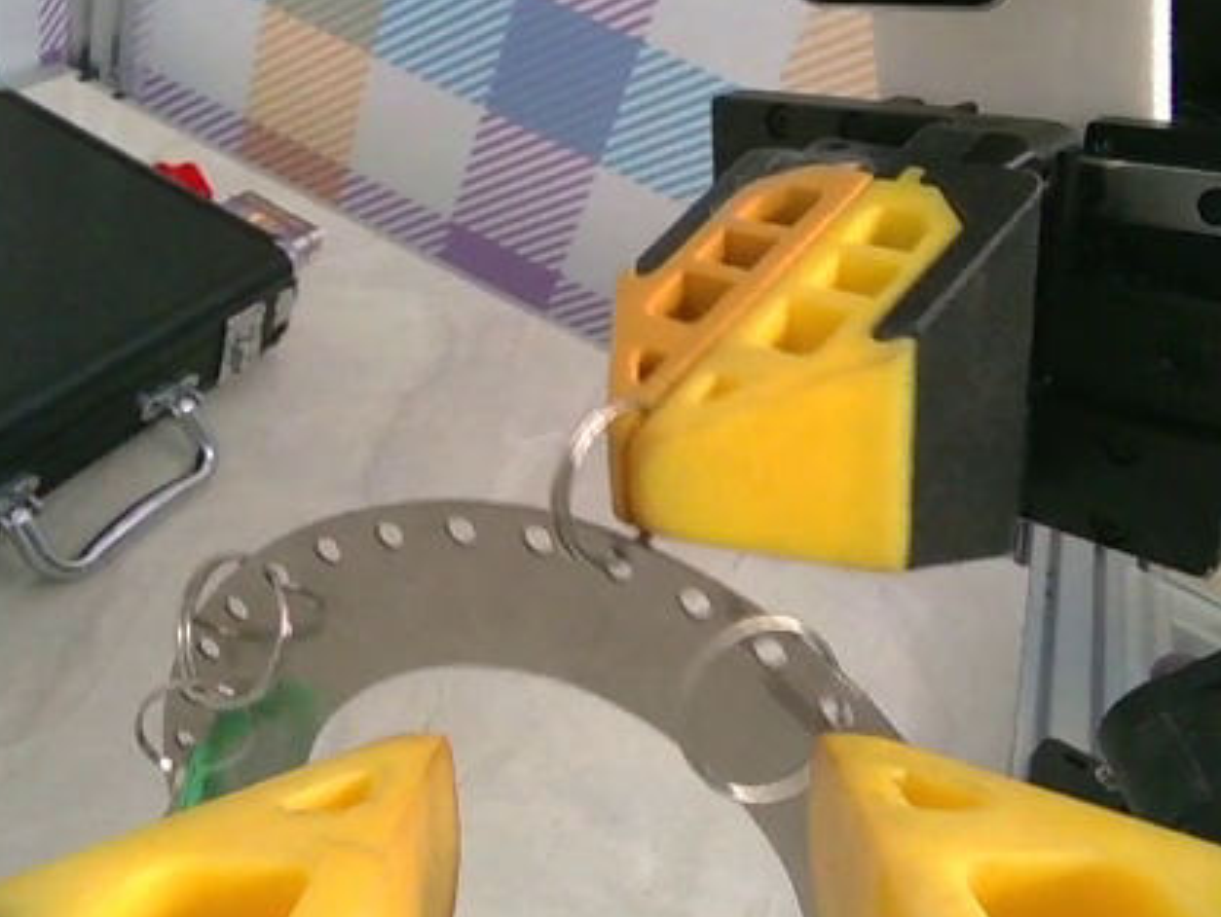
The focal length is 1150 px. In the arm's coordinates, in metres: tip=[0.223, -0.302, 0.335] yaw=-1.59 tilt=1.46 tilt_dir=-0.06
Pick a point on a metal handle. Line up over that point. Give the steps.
Metal handle: pixel (13, 509)
Where the gripper would land: below the picture
Error right in the picture ≈ -0.163 m
Error up in the picture ≈ 0.286 m
Picture right, in the arm's axes = (cos(yaw), sin(yaw)) = (cos(-1.59), sin(-1.59)) = (-0.019, -1.000)
Picture up, in the arm's axes = (-sin(yaw), cos(yaw)) = (1.000, -0.019)
Move = error right × picture right + error up × picture up = -0.163 × (-0.019, -1.000) + 0.286 × (1.000, -0.019) = (0.289, 0.158) m
Goal = tip + move = (0.223, -0.302) + (0.289, 0.158) = (0.512, -0.144) m
Distance to move = √(0.289² + 0.158²) = 0.329 m
Lined up before moving (within 0.02 m)? 0.329 ≥ 0.02, so no
